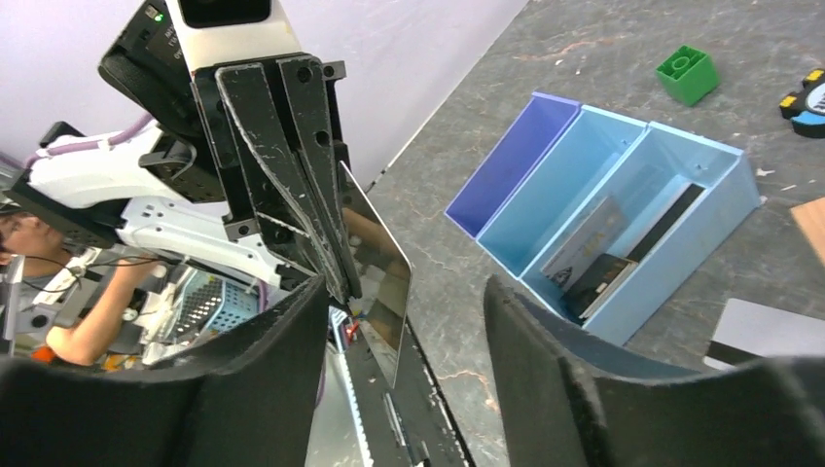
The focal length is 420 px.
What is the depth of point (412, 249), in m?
0.615
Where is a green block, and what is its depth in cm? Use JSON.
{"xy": [686, 73], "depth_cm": 37.5}
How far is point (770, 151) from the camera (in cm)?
33.5
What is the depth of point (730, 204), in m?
0.303
